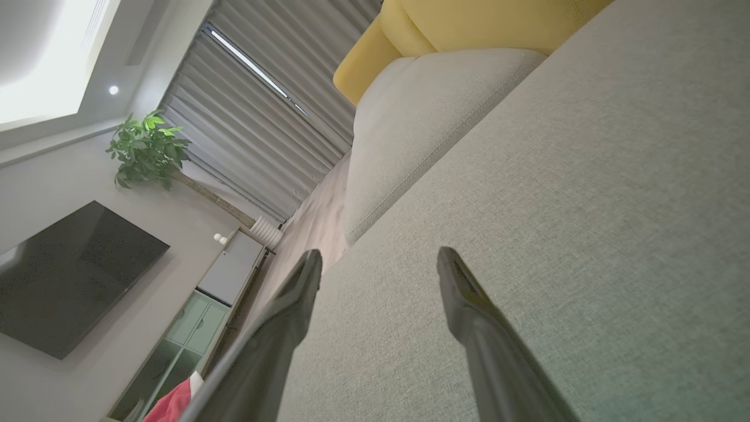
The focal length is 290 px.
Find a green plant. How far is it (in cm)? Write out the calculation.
Position in the image: (147, 147)
Endpoints: (146, 180), (148, 113)
Size in pixels = sqrt((148 - 146)^2 + (180 - 113)^2) = 67 px
Actual size: about 67.9 cm
Depth = focal length * actual size / size in pixels = 290 * 67.9 / 67 = 293.9 cm
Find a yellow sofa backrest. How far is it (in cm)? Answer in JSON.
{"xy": [485, 28], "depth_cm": 68.5}
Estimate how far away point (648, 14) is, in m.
0.270
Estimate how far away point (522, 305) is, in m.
0.190
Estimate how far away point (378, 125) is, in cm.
99.4
